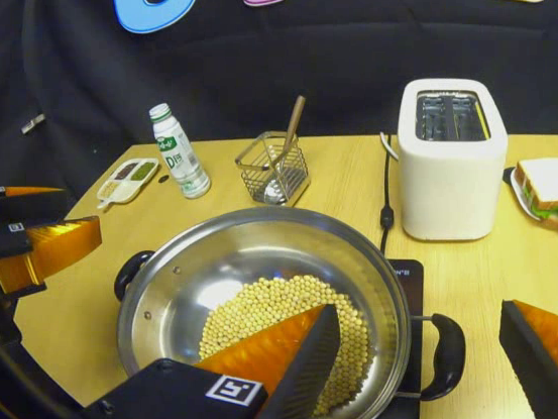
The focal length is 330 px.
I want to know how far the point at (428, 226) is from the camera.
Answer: Around 0.366 m.
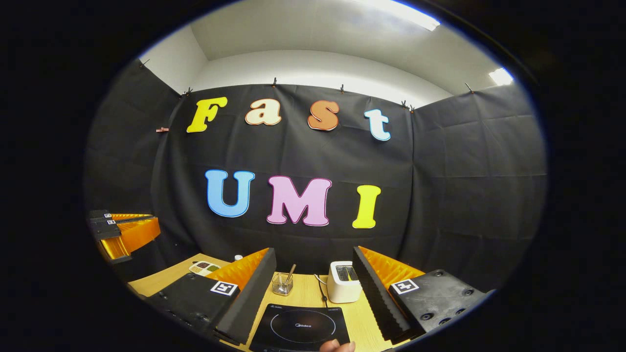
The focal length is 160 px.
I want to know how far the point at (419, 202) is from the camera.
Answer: Around 0.947 m.
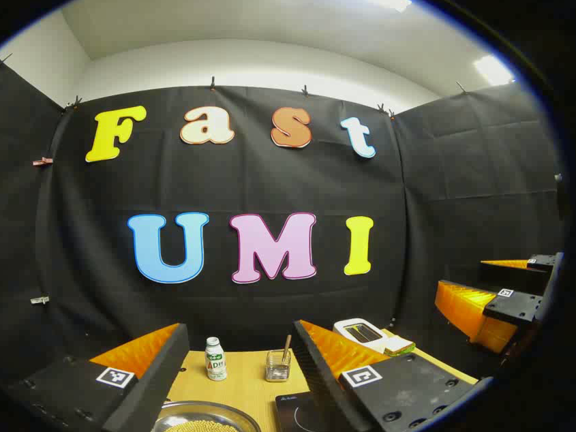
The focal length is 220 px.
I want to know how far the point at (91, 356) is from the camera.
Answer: Around 0.493 m.
